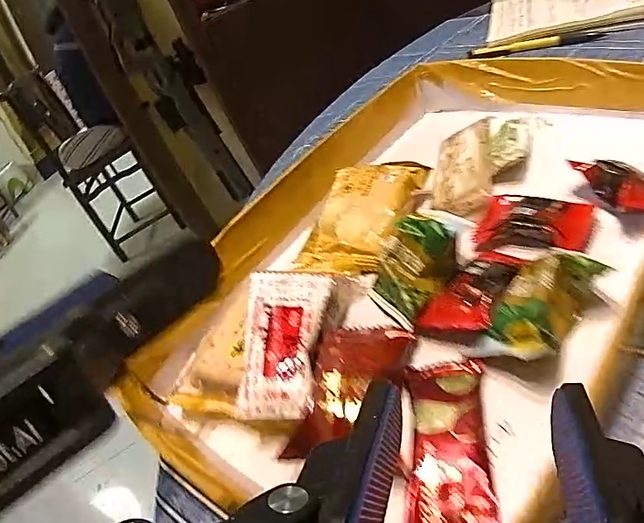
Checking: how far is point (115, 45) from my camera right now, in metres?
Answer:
1.20
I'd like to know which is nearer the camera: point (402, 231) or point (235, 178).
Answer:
point (402, 231)
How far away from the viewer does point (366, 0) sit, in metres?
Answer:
1.29
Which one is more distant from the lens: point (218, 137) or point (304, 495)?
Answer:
point (218, 137)
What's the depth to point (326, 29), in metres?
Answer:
1.30
